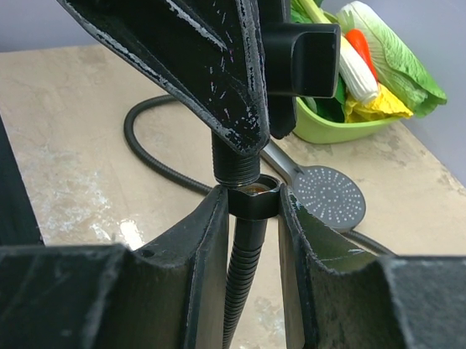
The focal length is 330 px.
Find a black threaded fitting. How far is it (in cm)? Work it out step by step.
Position in the image: (236, 170)
Endpoints: (213, 160), (259, 160)
Size in the image = 259 - 213 = 46 px
Physical size ≈ 1.8 cm
Depth = focal length · physical size / size in the image = 330 · 1.8 / 46 = 12.9 cm
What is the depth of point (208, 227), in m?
0.09
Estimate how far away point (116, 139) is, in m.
0.47
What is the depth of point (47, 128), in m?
0.45
